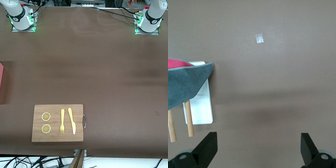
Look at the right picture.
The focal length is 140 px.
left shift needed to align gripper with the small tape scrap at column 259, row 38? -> yes
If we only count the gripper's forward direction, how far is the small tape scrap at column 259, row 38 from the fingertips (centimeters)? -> 36.2 cm
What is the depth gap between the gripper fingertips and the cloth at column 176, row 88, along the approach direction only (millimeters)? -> 226 mm
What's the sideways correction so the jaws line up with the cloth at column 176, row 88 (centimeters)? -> 24.4 cm left
